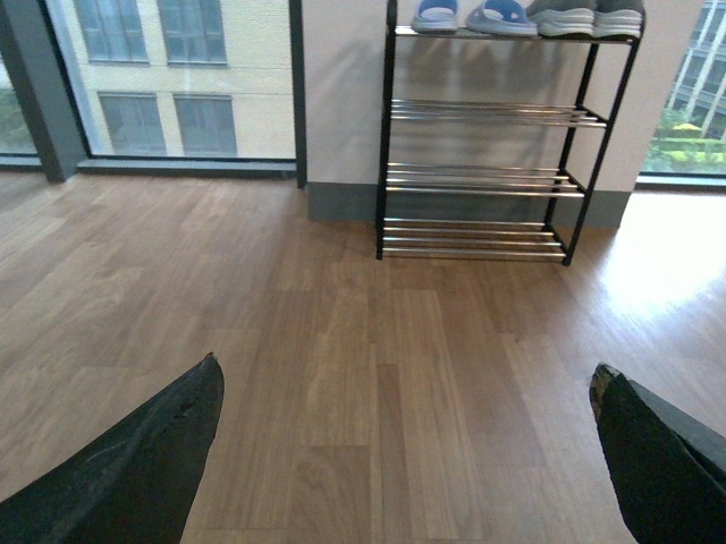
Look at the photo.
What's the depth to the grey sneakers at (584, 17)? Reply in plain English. The grey sneakers at (584, 17) appears at a camera distance of 0.865 meters.
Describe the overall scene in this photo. A mostly empty room has a wood-look floor and large windows. A metal rack with footwear on its top shelf stands against a pale wall section, and two dark gripper fingers show at the lower corners.
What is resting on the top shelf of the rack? A pair of blue and white slide sandals and a pair of grey sneakers are on the top shelf.
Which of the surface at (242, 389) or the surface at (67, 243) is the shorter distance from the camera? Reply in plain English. Depth-wise, of the surface at (242, 389) and the surface at (67, 243), the nearer is the surface at (242, 389).
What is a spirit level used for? A spirit level is used to check whether a surface is perfectly horizontal or vertical.
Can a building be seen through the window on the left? Yes, a building is visible.
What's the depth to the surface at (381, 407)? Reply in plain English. Relative to the camera, the surface at (381, 407) sits at a depth of 0.743 meters.
